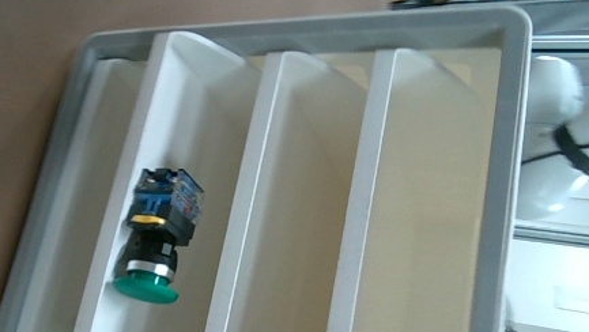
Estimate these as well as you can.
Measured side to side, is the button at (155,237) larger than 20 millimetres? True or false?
true

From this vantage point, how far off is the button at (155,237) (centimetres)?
Around 31.4 centimetres.

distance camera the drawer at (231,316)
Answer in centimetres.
Maybe 29.5 centimetres.

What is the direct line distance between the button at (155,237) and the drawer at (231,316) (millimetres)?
Around 66 millimetres.

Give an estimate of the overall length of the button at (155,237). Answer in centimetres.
Around 8.0 centimetres, longest side.

